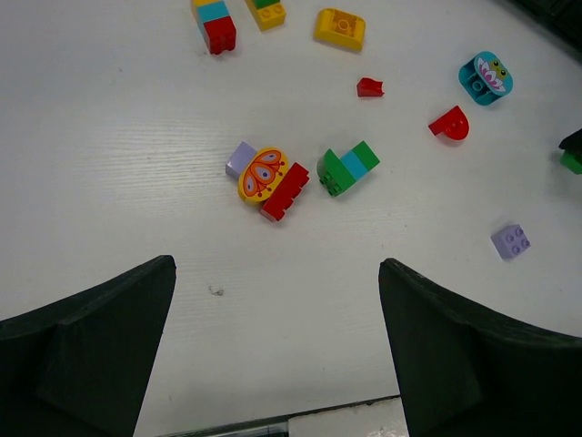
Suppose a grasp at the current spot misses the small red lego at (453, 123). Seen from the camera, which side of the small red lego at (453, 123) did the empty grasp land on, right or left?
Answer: Left
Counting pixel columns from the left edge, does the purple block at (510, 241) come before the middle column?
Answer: No
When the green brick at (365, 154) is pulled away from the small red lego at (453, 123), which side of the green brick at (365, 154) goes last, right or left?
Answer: Right
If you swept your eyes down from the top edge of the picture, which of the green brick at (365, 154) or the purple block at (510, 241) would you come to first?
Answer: The green brick
